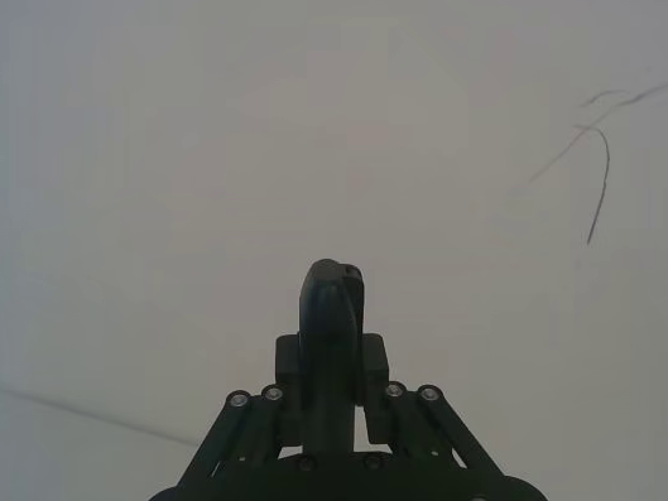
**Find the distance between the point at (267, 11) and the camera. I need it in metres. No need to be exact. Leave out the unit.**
0.54

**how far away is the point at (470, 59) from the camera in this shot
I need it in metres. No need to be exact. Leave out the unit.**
0.49

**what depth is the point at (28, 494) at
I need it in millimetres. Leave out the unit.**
532

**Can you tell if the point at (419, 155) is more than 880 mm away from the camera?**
no

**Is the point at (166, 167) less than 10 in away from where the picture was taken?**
no

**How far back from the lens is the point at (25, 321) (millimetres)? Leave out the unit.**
725

